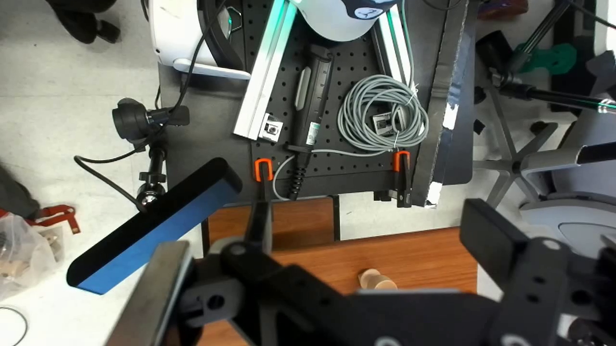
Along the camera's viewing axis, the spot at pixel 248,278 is 98 millimeters out.
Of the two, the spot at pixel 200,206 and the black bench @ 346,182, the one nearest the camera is the spot at pixel 200,206.
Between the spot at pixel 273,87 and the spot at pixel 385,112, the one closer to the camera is the spot at pixel 273,87.
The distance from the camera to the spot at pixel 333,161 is 644 millimeters.
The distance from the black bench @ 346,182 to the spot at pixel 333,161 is 53 millimeters.
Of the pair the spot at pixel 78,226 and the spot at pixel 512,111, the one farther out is the spot at pixel 512,111.
